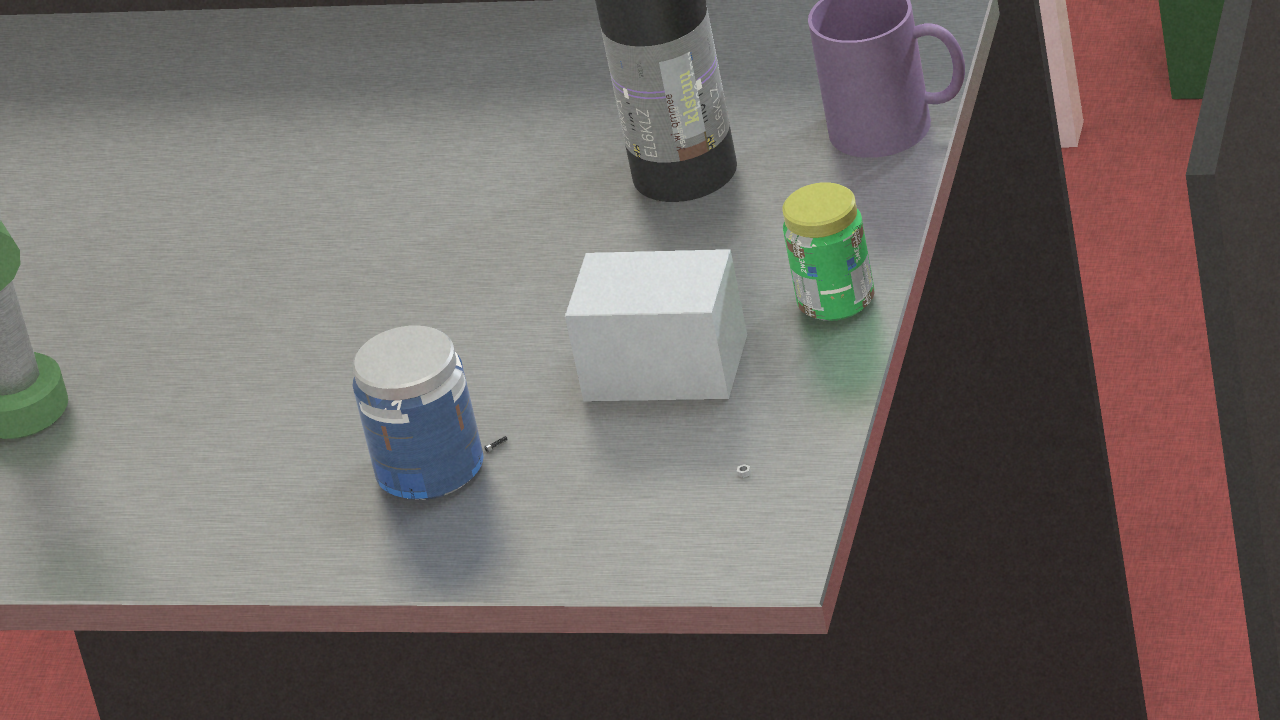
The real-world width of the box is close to 0.15 m.
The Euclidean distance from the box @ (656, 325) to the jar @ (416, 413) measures 0.21 m.
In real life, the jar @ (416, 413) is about 0.13 m long.
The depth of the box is 4.28 m.
